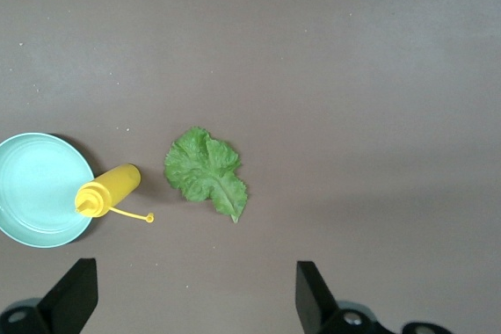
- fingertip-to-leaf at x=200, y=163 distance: 39.4 centimeters
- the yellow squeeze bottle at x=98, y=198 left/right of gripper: left
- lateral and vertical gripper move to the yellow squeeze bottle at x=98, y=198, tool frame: 14.3 centimeters to the left / 3.8 centimeters down
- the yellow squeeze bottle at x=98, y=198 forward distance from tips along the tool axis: 26.2 centimeters
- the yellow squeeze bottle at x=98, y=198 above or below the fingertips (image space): above
